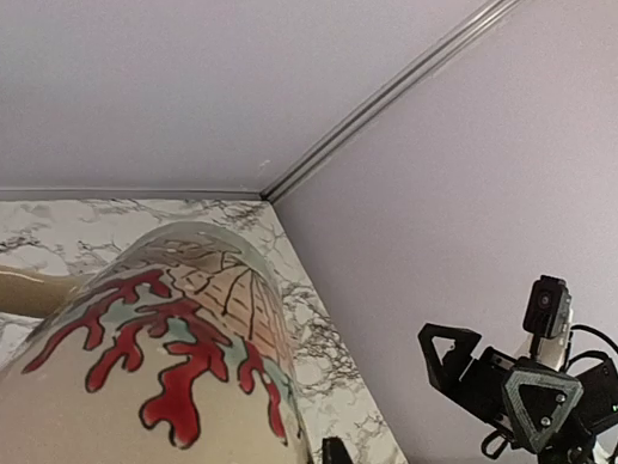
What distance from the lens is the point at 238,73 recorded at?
1.728 feet

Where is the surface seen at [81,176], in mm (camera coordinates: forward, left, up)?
(529, 335, 84)

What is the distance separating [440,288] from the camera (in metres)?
0.730

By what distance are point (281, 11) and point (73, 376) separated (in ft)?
1.652

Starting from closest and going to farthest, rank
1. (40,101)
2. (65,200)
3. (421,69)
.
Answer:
(40,101) < (65,200) < (421,69)

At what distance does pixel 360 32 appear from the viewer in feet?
1.860

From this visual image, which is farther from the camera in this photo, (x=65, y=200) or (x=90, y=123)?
(x=65, y=200)

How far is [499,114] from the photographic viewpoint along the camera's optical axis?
65.5 centimetres

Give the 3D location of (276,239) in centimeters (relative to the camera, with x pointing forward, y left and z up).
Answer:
(83.8, 6.7, -1.6)

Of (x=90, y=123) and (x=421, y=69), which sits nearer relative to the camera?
(x=90, y=123)

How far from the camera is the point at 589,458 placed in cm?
31.9

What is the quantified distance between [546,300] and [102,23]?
1.653ft

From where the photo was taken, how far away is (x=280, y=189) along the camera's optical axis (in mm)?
899

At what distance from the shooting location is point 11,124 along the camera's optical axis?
1.220 ft

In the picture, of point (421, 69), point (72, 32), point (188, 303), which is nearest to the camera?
point (188, 303)

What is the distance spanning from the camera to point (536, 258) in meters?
0.632

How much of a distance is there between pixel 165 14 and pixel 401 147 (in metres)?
0.517

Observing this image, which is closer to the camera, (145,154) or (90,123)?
(90,123)

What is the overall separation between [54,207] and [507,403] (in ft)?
1.878

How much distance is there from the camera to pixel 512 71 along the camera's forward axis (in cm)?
63.4

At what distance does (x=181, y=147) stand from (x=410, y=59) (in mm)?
446

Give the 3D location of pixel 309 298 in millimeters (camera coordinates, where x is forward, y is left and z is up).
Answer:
(802, 0, -133)

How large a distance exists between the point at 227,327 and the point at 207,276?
0.083ft
